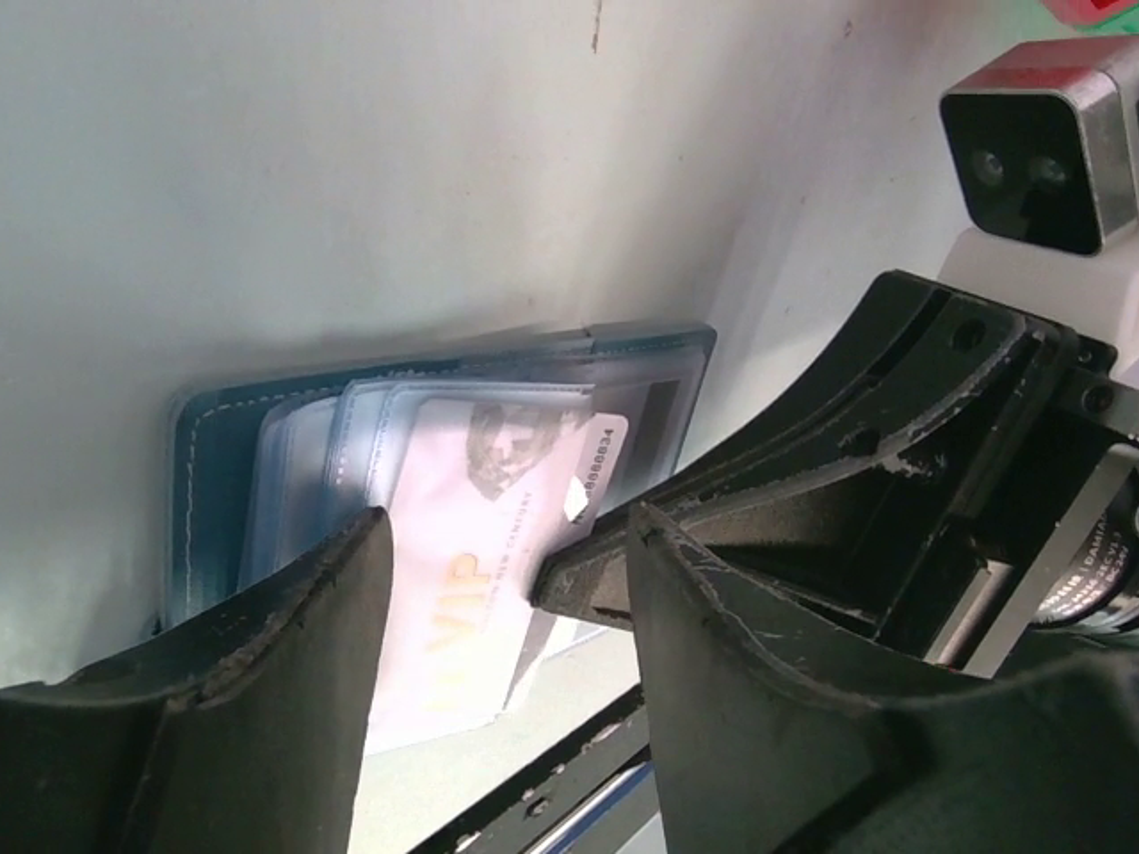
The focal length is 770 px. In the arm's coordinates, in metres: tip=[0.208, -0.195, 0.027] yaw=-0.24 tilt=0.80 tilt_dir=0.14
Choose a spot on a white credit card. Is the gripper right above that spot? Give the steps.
White credit card: pixel (493, 452)
Spot straight below the gripper: (459, 489)
Gap right in the image ≈ 0.009 m
Gap up in the image ≈ 0.005 m
Image right, in the arm's axes = (cos(yaw), sin(yaw)) = (cos(-0.24), sin(-0.24)) = (0.971, -0.238)
Image up, in the arm's axes = (-sin(yaw), cos(yaw)) = (0.238, 0.971)
Move = gap right × image right + gap up × image up = 0.009 × (0.971, -0.238) + 0.005 × (0.238, 0.971) = (0.010, 0.003) m
New position = tip + move = (0.208, -0.195) + (0.010, 0.003) = (0.218, -0.192) m
Distance to move = √(0.010² + 0.003²) = 0.010 m
Lined up (within 0.02 m)? 0.010 < 0.02, so yes
